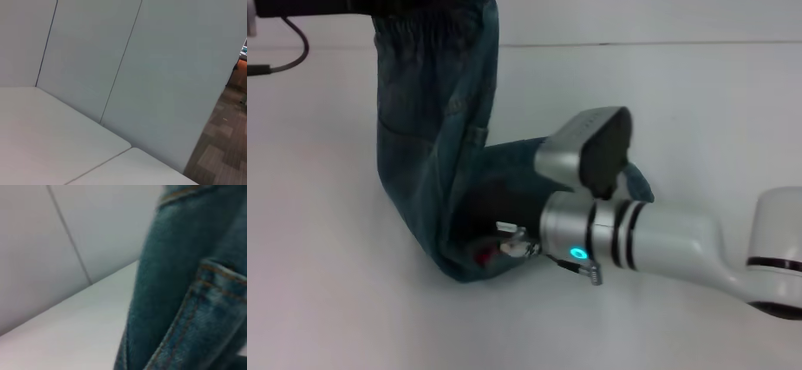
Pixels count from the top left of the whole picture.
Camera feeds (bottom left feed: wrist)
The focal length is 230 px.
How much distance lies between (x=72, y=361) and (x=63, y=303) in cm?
28.6

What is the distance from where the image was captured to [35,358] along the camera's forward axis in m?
0.437

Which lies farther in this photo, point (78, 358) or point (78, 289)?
point (78, 289)

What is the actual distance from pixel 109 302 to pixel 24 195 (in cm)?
31.4

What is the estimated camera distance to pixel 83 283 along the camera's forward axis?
0.671 m

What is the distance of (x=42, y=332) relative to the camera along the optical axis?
1.722 ft

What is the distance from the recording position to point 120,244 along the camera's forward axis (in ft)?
2.290

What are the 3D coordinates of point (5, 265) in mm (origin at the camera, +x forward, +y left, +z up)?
(552, 281, 29)

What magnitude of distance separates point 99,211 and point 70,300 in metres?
0.258

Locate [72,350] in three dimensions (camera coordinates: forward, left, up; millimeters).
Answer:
(419, 96, -128)

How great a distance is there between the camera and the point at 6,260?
550 millimetres

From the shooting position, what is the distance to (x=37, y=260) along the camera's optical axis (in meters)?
0.588

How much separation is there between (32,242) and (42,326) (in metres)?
0.203

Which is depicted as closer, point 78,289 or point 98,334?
point 98,334

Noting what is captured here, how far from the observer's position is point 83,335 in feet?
1.488

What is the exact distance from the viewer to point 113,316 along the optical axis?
0.483 metres

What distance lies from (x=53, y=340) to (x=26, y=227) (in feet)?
0.892

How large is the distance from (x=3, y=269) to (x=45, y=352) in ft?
0.775

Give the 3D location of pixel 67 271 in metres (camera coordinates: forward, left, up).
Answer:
(0.636, 0.159, 0.018)

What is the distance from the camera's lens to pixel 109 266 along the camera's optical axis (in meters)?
0.699

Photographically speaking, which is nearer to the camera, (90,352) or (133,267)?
(90,352)
